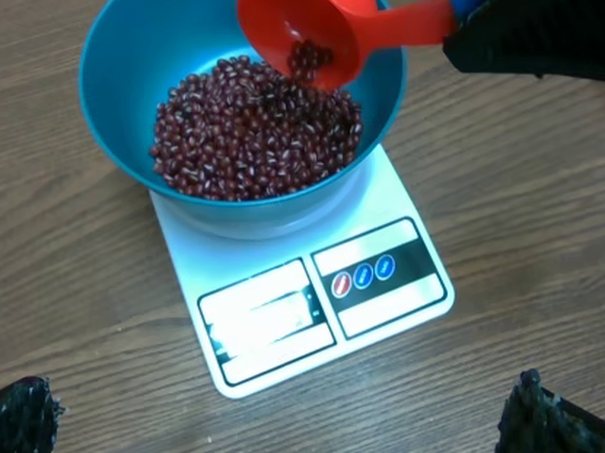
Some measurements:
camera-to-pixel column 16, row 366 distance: 28.1 centimeters
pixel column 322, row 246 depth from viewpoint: 28.9 centimeters
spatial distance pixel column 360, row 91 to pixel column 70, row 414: 26.1 centimeters
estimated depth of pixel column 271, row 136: 27.6 centimeters
